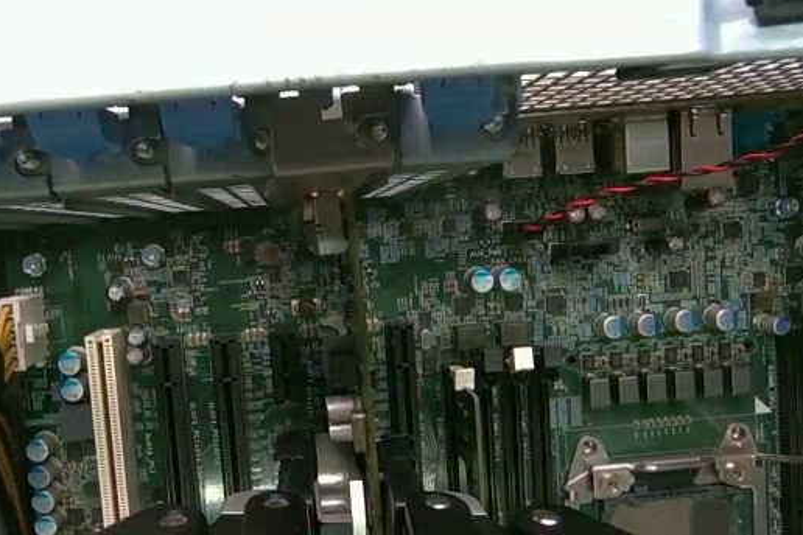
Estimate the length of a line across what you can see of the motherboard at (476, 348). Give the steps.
True size ~ 26.6 cm
Edges: (49, 324), (782, 366)
Apparent size = sqrt((782 - 49)**2 + (366 - 324)**2) = 734 px
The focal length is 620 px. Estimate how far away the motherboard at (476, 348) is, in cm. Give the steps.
Distance = focal length * true size / apparent size = 620 * 26.6 / 734 = 22.5 cm
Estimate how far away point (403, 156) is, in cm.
10.8
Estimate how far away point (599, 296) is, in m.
0.219
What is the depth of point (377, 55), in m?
0.066
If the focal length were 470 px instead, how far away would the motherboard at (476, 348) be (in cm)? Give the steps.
Distance = focal length * true size / apparent size = 470 * 26.6 / 734 = 17.0 cm
